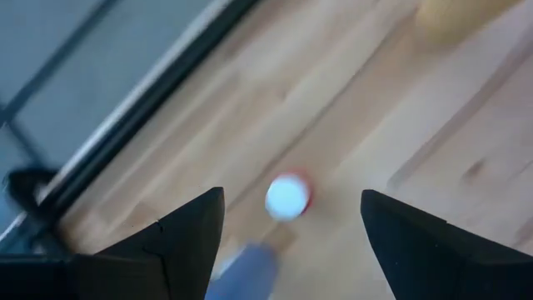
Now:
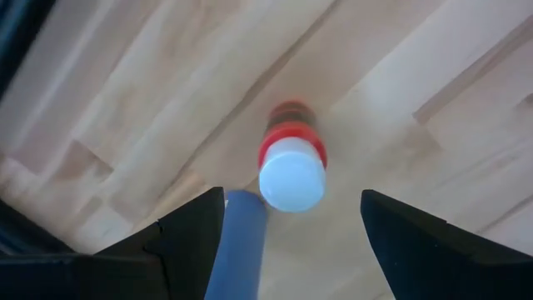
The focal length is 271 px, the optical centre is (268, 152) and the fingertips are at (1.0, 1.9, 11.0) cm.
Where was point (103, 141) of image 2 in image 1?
[160, 201]
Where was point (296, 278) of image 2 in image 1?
out of view
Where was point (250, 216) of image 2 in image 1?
[262, 261]
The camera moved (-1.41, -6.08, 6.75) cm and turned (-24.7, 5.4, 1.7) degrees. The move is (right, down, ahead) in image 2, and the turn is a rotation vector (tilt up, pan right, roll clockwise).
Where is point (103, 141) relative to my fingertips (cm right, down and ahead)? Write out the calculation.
In image 1: (160, 201)
Lens distortion: small
With the camera's turn undone = (160, 201) rotated by (24.7, -5.4, -1.7) degrees = (127, 85)
Shift in y = 85 - 141 = -56 px
Pixels from centre = 85 - 152 = -67 px
Depth = (focal length * move down - pixels from centre * move ahead) / shift = (271 * (-6.08) - (-67) * 6.75) / (-56) = (-1647.68 - (-452.25)) / (-56) = -1195.43 / (-56) = 21.3 cm
Right of the camera: about -13.1 cm
Down from the camera: about -0.9 cm
Offset = (right, down, depth) - fingertips = (-13.1, -0.9, 21.3) - (1.0, 1.9, 11.0) = (-14.1, -2.8, 10.3) cm
Between the fingers? no
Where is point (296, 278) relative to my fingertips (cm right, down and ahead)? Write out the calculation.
In image 1: out of view, so can't triangulate
Estimated depth: about 25.1 cm
Right of the camera: about 2.5 cm
Down from the camera: about 11.8 cm
Offset = (right, down, depth) - fingertips = (2.5, 11.8, 25.1) - (1.0, 1.9, 11.0) = (1.5, 9.9, 14.1) cm
Between the fingers? no
